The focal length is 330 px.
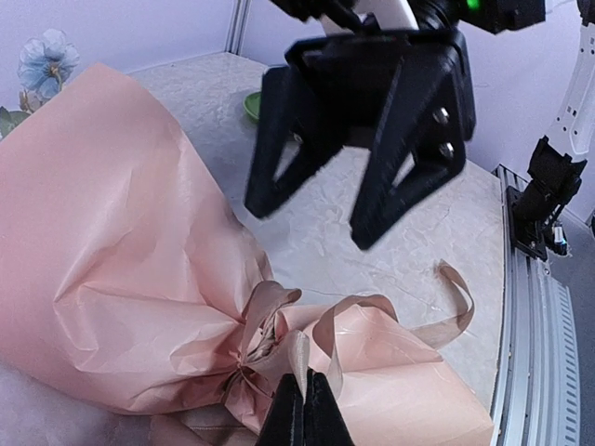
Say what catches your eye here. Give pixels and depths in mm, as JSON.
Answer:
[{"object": "bouquet", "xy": [121, 232], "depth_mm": 141}, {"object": "ribbon", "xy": [325, 333], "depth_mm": 140}]

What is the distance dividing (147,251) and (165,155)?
52 mm

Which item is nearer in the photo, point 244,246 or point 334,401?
point 334,401

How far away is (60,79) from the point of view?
22.4cm

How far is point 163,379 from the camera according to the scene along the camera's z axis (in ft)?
0.41

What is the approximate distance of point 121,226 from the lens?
0.464 feet

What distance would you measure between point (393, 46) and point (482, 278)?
301 mm

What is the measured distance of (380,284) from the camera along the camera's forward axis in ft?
0.96

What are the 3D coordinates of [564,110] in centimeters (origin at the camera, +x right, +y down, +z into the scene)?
(39.0, -16.6, 34.8)

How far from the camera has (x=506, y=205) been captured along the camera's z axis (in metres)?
0.49

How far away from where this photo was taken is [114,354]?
119mm

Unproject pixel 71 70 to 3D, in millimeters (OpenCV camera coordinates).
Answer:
(-208, -141, 228)

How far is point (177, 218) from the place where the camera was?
0.17 meters

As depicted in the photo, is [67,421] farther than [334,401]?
Yes

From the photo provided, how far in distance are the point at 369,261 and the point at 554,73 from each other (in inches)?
23.27

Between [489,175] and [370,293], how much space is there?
0.45 m

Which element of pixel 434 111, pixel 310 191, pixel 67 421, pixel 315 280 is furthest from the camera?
pixel 310 191

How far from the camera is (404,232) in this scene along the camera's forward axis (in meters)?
0.36
